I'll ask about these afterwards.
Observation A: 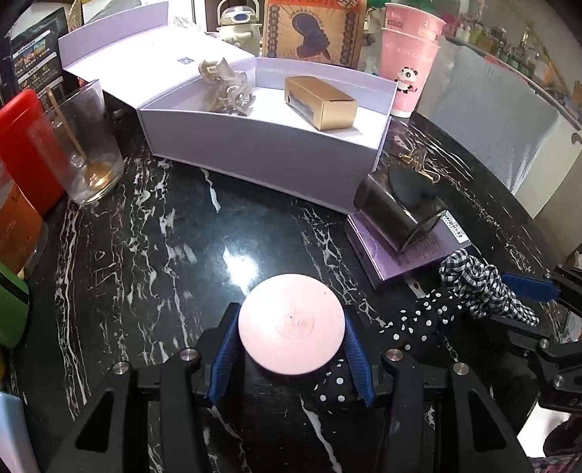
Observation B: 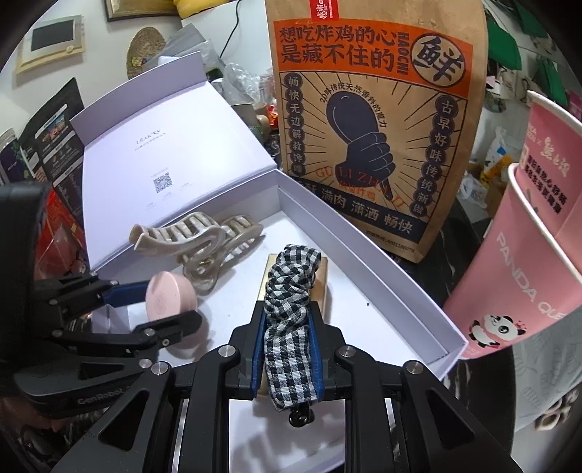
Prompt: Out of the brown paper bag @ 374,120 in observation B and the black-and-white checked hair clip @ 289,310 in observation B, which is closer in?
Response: The black-and-white checked hair clip.

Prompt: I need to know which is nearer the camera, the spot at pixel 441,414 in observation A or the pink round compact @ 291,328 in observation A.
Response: The spot at pixel 441,414 in observation A.

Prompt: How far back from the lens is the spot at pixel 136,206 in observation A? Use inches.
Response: 6.8 inches.

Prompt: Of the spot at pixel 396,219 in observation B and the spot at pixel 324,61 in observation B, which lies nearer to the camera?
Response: The spot at pixel 324,61 in observation B.

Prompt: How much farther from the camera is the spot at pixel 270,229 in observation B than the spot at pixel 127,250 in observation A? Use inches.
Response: 3.6 inches.

